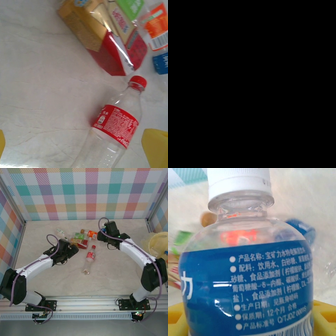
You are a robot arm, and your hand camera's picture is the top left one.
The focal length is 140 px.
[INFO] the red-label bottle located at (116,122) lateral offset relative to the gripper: 6.3 centimetres right.
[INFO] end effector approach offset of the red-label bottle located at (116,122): 8.5 centimetres.
